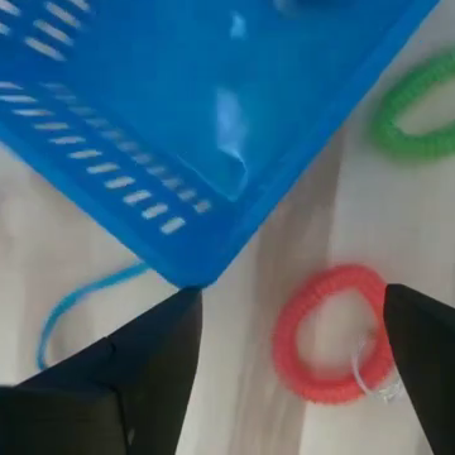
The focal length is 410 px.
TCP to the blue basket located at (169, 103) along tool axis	6.9 centimeters
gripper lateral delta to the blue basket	Left: 4.5 centimeters
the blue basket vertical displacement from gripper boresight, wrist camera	Up: 4.8 centimeters
